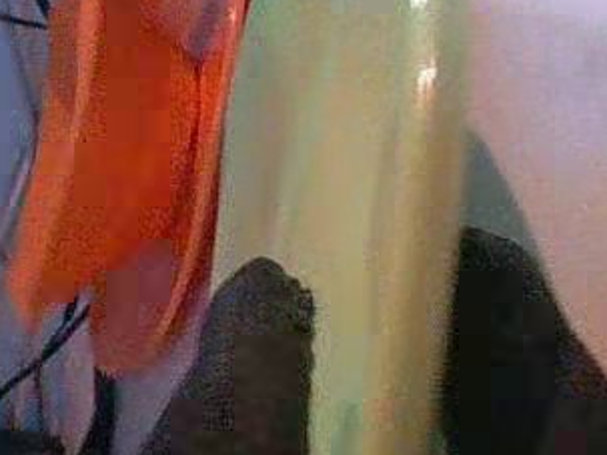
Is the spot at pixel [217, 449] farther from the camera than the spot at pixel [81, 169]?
No
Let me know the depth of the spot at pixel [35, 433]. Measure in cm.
59.4
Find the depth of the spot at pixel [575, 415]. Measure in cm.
6.6
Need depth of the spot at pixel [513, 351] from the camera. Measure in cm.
7.2
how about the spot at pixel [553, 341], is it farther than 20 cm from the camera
No
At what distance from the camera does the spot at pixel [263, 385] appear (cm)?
6.9
